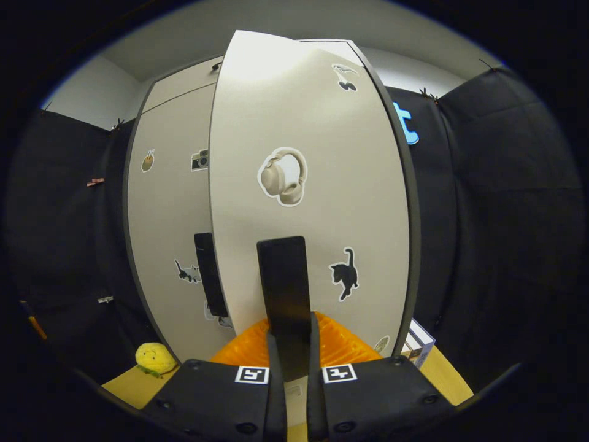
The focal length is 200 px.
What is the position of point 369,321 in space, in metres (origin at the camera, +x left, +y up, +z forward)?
(-0.068, -0.102, 0.145)

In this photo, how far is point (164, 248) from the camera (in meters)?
0.21

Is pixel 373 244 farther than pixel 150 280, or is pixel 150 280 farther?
pixel 150 280

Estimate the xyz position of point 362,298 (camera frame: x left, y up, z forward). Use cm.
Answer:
(-5.7, -7.2, 14.4)

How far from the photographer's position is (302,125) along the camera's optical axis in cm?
13.4

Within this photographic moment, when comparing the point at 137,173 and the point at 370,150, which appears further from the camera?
the point at 137,173

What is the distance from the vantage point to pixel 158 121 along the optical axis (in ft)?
0.73

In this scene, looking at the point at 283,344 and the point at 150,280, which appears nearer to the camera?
the point at 283,344

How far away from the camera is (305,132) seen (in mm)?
135

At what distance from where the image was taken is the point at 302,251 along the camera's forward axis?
11.0 cm

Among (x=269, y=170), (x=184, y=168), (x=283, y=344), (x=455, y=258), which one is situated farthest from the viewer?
(x=455, y=258)

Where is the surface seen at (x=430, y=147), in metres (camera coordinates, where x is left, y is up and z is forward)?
(-0.585, 0.363, 0.644)

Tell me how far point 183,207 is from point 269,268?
0.17m

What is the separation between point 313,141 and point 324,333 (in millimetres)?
150

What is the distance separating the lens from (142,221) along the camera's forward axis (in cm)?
21.7

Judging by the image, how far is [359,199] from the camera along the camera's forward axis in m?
0.14

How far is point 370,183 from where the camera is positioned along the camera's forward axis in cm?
14.6

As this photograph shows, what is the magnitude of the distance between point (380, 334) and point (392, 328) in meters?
0.01

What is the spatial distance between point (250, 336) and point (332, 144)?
163mm

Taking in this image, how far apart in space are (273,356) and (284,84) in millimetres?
218

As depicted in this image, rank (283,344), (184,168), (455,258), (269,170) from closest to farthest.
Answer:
(283,344)
(269,170)
(184,168)
(455,258)

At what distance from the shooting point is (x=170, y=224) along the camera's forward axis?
0.21 m

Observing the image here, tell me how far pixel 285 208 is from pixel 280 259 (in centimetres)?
4.2
